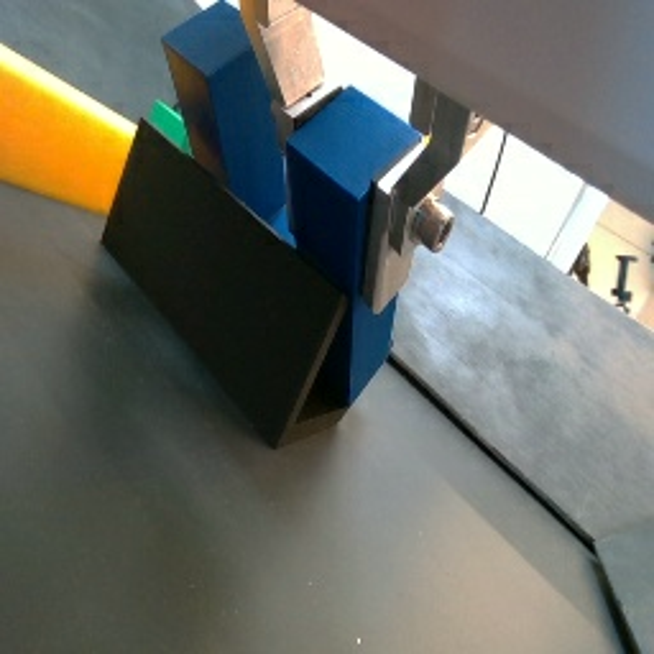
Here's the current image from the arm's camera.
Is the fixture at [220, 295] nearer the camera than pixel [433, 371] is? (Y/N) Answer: Y.
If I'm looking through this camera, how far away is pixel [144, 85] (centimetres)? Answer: 48.7 centimetres.
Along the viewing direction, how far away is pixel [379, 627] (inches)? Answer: 4.2 inches.
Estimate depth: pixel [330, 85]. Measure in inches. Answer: 5.2 inches.
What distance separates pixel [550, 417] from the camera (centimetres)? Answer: 33.7 centimetres.
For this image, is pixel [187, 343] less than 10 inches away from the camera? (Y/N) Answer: Y.
